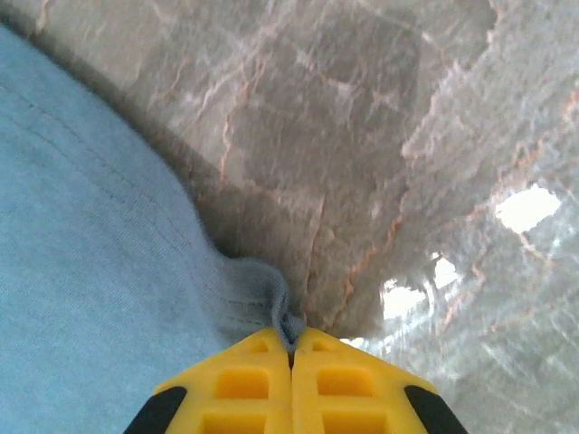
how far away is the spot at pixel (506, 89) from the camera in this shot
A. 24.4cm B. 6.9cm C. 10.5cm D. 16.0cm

B.

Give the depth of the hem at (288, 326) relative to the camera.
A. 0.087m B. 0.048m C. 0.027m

A.

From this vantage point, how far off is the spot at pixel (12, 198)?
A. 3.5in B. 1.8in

A.

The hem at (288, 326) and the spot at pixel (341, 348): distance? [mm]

15mm

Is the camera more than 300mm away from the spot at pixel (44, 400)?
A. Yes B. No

B.

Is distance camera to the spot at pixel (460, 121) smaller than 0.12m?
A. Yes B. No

A.

